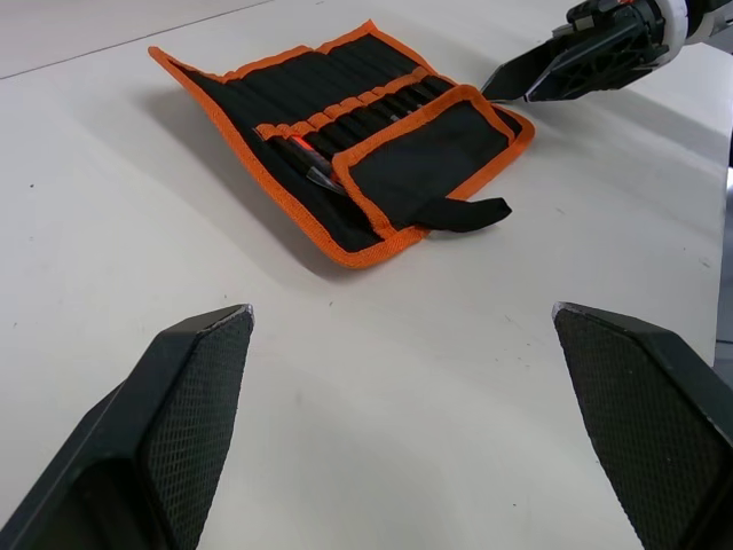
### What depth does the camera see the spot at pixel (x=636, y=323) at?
3 inches from the camera.

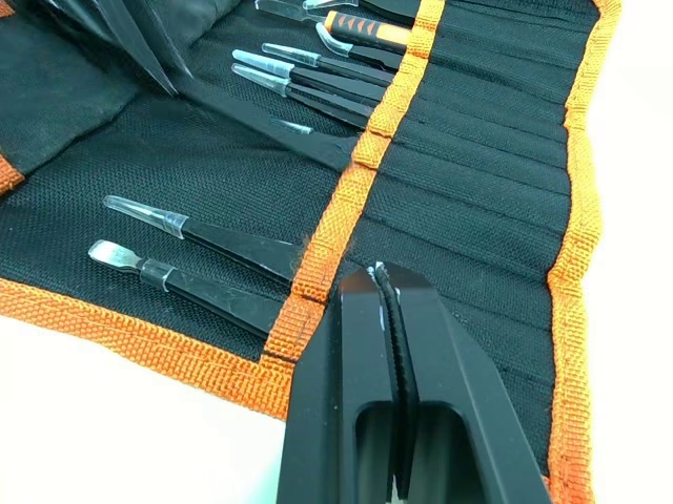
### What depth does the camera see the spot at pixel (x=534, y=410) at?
4 inches from the camera.

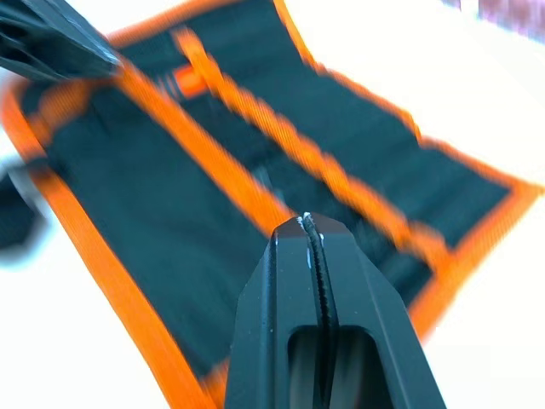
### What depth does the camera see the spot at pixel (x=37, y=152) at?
6 inches from the camera.

